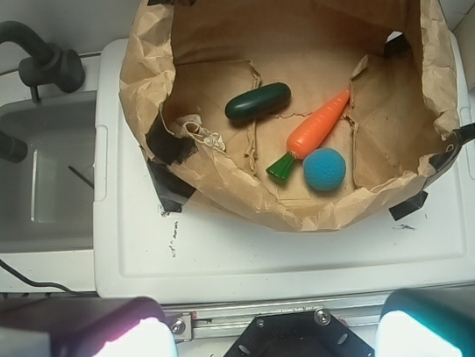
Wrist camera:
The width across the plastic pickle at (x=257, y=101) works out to 28 mm.
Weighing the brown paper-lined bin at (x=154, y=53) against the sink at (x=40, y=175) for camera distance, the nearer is the brown paper-lined bin.
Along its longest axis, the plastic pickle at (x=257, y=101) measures 72 mm.
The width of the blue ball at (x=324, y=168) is 38 mm.
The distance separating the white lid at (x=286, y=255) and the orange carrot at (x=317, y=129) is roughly 129 mm.
